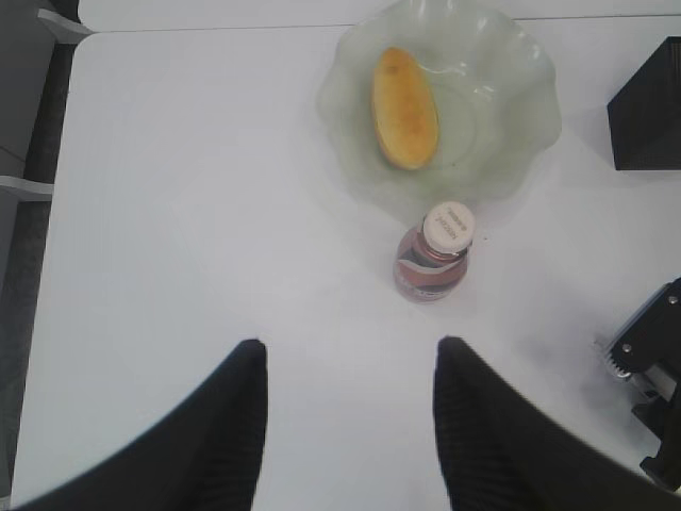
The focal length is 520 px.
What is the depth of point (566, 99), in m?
0.531
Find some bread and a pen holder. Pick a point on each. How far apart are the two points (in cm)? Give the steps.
Bread: at (402, 105), depth ~ 46.6 cm
Pen holder: at (644, 112), depth ~ 45.8 cm
Offset across the image ~ 20.8 cm
Depth offset = 46.6 - 45.8 = 0.8 cm
Total distance = sqrt(offset across the image**2 + depth offset**2) = sqrt(20.8**2 + 0.8**2) = 20.8 cm
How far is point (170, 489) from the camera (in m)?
0.065
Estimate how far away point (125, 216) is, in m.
0.520
